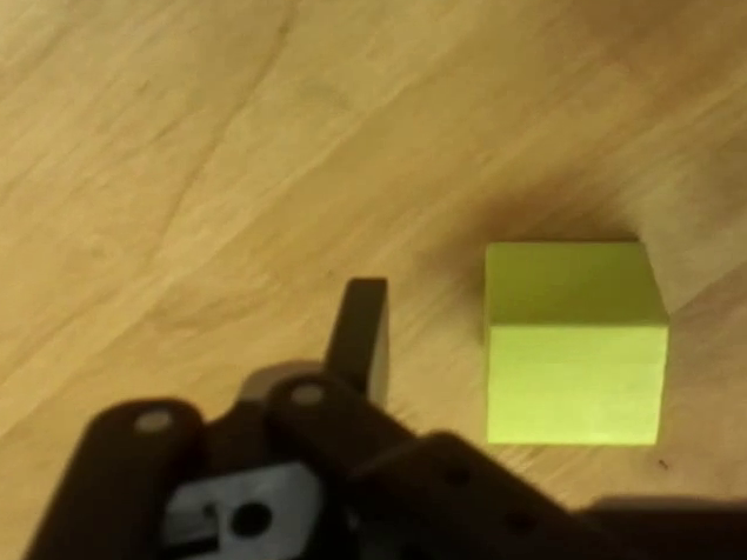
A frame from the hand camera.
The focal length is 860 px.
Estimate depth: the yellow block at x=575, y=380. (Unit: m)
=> 0.167 metres.
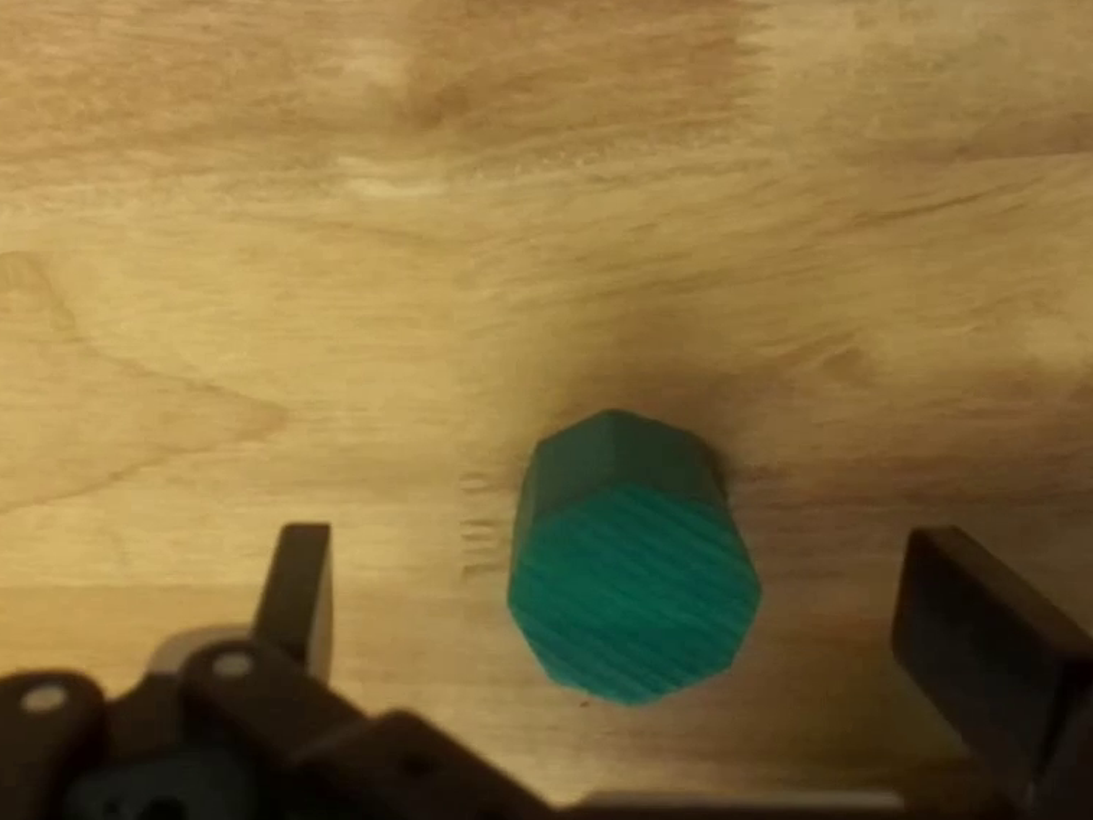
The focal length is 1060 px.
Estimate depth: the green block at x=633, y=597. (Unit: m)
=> 0.166 metres.
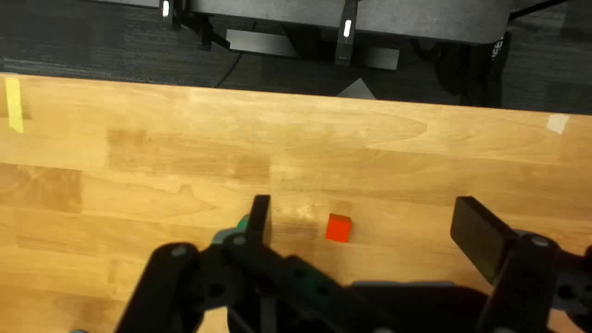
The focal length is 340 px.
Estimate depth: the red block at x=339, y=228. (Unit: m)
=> 0.502 metres.
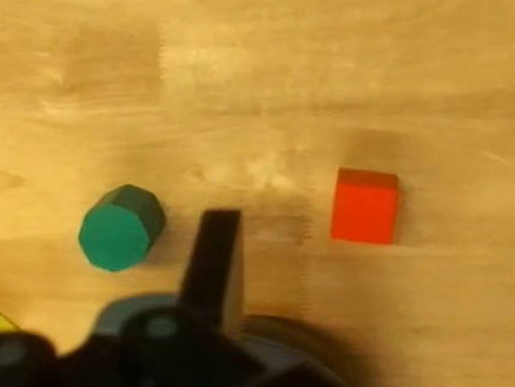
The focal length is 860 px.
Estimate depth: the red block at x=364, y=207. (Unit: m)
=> 0.458 metres.
